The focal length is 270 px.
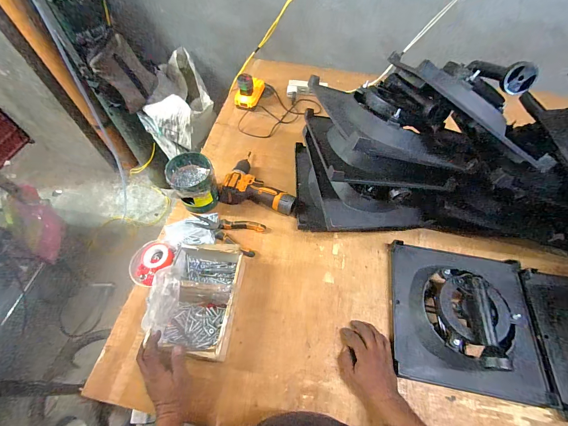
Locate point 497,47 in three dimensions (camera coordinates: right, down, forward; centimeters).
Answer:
(71.3, -55.4, 90.2)

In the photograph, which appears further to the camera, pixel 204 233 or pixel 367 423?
pixel 204 233

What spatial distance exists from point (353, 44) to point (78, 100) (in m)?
1.406

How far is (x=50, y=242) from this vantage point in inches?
52.34

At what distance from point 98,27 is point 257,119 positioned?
687 mm

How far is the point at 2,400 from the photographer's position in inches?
44.44

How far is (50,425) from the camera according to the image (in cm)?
115.9

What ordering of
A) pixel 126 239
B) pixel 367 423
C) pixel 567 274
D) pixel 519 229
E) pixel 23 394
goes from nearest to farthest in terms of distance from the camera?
pixel 367 423, pixel 567 274, pixel 519 229, pixel 23 394, pixel 126 239

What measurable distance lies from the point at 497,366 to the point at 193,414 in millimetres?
549

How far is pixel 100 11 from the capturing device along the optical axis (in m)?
0.975

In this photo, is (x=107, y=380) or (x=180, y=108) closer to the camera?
(x=107, y=380)

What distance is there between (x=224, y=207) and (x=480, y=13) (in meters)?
0.992

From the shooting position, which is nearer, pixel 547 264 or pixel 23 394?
pixel 547 264

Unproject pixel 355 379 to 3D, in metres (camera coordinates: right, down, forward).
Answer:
(0.138, 0.323, 0.524)

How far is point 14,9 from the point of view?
1069 mm

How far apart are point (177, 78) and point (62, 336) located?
4.441ft

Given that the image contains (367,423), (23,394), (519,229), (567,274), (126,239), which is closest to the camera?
(367,423)

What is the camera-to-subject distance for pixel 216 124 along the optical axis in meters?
0.936

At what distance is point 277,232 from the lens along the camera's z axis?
0.725 metres

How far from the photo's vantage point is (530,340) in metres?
0.568

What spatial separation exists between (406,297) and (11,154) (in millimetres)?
2637

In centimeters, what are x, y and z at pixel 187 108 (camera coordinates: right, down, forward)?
(-37.3, -40.6, 104.4)

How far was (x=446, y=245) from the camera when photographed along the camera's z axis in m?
0.718
